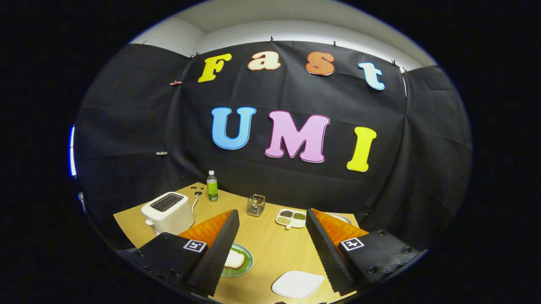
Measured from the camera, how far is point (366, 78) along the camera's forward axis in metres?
0.60

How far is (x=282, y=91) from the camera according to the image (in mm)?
744

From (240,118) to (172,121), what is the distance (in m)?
0.67

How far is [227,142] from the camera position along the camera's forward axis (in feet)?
2.87

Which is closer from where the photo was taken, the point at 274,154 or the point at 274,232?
the point at 274,232

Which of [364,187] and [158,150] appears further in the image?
[158,150]

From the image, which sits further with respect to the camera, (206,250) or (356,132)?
(356,132)

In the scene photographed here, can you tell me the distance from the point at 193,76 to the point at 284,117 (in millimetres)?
951

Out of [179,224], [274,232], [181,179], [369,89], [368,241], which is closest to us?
[368,241]

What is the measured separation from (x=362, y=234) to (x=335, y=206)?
839 mm

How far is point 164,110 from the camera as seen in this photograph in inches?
33.12

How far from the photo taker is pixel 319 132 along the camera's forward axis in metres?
0.74

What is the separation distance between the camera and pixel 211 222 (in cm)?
11.2

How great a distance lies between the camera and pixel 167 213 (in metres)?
0.32

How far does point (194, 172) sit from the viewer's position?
38.86 inches

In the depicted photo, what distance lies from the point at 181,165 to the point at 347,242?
4.074 feet

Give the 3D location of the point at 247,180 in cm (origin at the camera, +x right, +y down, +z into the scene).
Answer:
(-17.7, 17.6, 88.5)

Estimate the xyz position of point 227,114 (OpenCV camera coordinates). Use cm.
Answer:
(-31.3, -32.6, 84.1)

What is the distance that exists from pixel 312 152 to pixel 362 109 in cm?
44.7

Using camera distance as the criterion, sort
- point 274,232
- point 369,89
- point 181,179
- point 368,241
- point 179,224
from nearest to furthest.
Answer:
point 368,241 → point 179,224 → point 274,232 → point 369,89 → point 181,179

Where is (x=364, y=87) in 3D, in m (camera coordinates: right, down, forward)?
(0.569, -0.508, 0.622)

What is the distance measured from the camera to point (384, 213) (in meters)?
0.65

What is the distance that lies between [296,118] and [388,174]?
74.1cm
